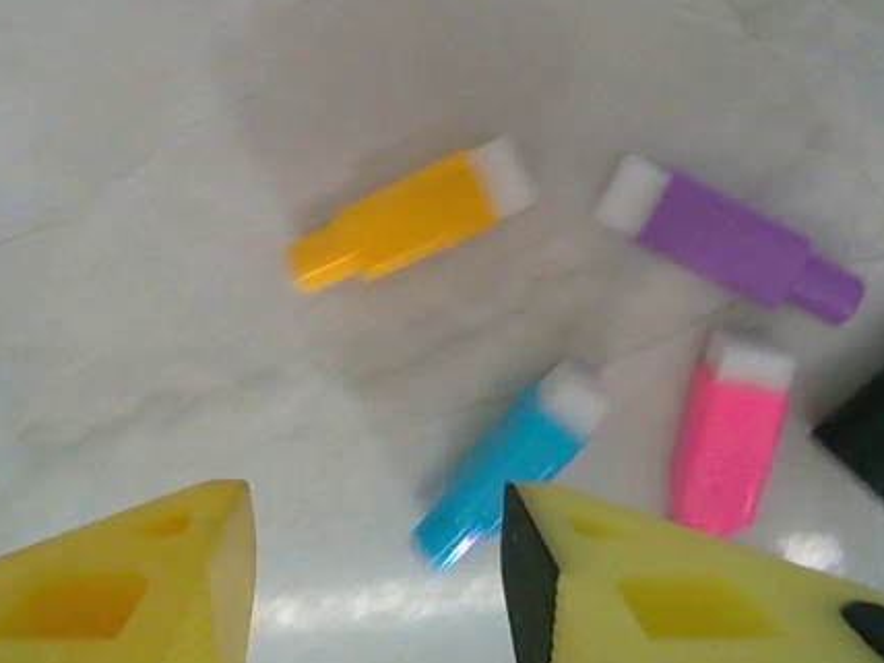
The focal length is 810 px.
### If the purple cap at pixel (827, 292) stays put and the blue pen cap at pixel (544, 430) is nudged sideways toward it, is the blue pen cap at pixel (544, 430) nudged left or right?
Right.

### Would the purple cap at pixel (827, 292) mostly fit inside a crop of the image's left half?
No.

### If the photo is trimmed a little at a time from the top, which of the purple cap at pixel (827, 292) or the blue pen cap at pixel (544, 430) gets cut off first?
The purple cap.

